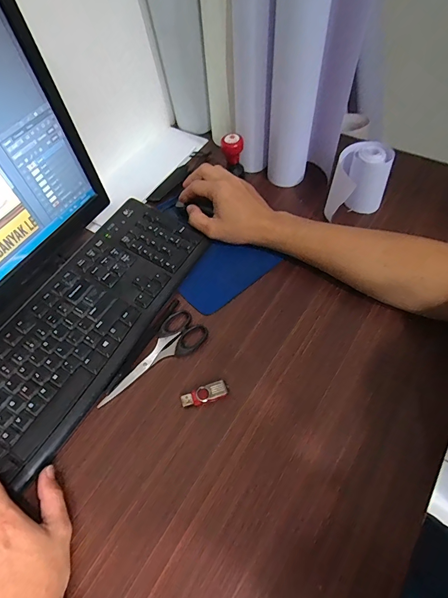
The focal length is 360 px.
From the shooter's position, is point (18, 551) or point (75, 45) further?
point (75, 45)

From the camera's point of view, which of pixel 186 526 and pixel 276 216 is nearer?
pixel 186 526

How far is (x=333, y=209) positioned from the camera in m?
0.536

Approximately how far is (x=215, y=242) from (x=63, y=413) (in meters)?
0.295

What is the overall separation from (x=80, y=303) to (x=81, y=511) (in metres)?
0.237

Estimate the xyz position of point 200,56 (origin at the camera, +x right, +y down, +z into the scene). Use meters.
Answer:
(-0.037, -0.372, 0.568)

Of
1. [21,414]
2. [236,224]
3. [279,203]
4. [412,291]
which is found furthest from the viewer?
[279,203]

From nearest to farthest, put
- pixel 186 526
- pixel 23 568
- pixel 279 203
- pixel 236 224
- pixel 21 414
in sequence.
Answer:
pixel 23 568 < pixel 186 526 < pixel 21 414 < pixel 236 224 < pixel 279 203

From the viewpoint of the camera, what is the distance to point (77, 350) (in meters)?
0.426

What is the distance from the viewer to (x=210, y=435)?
0.387 meters

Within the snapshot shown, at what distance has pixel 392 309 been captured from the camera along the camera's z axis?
457 millimetres

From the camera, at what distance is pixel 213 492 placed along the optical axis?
0.358 metres

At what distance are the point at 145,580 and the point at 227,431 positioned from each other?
15.3cm

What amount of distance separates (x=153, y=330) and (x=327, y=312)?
0.223 metres

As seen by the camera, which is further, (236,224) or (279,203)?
(279,203)

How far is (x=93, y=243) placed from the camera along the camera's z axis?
0.504 m

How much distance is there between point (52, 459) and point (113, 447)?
0.214 ft

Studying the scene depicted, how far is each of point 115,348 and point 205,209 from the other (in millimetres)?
240

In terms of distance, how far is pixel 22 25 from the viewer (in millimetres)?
321

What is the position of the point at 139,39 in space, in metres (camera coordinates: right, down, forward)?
(-0.133, -0.402, 0.571)

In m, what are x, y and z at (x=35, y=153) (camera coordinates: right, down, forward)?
(-0.197, -0.152, 0.376)

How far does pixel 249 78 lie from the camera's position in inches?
19.58

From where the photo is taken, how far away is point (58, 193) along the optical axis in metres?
0.416
